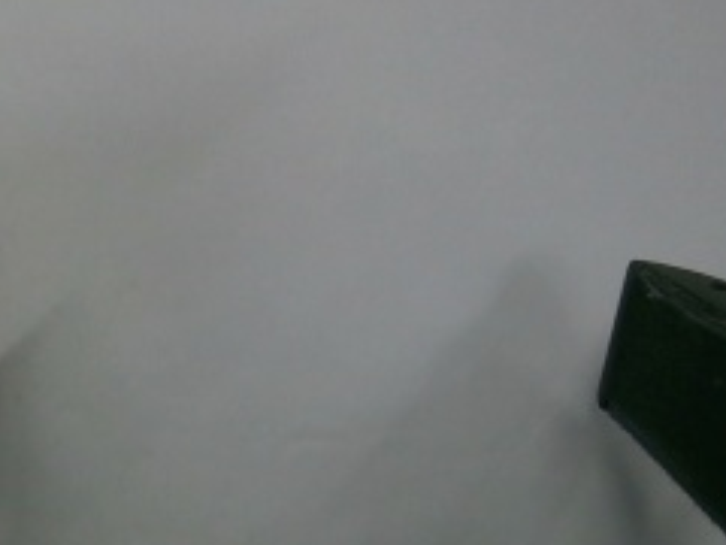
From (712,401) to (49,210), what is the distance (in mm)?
100

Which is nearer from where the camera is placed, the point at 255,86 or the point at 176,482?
the point at 176,482

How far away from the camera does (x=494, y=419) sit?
106 mm

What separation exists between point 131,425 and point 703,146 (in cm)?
12.0

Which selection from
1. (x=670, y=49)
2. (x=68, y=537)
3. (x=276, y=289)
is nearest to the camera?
(x=68, y=537)

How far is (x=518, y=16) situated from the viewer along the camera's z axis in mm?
150

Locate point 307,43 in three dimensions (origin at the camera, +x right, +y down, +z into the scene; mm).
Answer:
(-12, -47, 137)

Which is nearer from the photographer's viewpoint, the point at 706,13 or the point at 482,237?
the point at 482,237

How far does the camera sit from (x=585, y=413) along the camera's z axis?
0.358 feet

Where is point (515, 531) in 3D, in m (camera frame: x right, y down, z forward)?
(0.022, 0.038, 0.098)

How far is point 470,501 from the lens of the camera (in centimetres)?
9.9

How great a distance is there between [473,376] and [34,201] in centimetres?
8.1

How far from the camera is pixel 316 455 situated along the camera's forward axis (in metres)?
0.10

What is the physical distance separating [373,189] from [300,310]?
0.093 ft

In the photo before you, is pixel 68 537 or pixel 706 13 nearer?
pixel 68 537

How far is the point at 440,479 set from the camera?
3.92 inches

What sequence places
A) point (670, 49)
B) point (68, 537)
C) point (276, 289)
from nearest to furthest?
point (68, 537)
point (276, 289)
point (670, 49)

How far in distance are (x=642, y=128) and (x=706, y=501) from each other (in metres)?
0.09

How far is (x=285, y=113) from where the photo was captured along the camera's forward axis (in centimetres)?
12.8

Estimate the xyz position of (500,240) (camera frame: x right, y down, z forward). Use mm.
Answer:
(24, -5, 122)

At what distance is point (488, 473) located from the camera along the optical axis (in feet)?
0.33

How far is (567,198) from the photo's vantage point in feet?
0.42

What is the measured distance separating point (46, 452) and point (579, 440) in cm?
8.1
